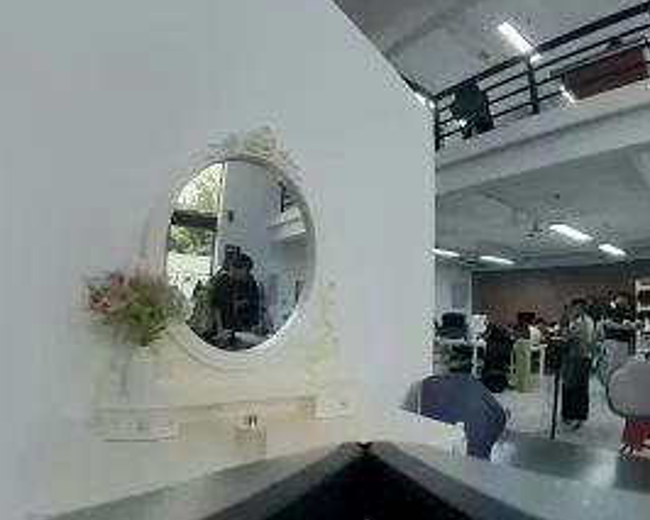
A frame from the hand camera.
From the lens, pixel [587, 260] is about 497.1 cm away.
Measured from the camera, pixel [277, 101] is 113.3 cm away.
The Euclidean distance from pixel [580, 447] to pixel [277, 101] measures 327.1 cm.
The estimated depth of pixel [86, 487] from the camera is 51.6 cm.
